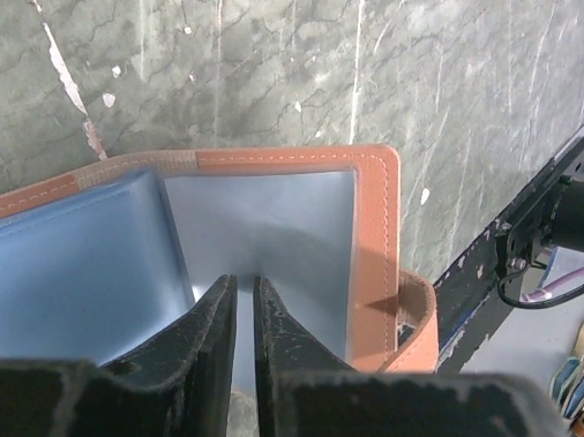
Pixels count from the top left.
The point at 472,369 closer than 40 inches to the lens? Yes.
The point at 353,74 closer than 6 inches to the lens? No.
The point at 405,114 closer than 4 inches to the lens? No.
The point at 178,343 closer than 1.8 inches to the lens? No.
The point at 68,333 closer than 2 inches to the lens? No.
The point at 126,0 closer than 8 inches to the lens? Yes.
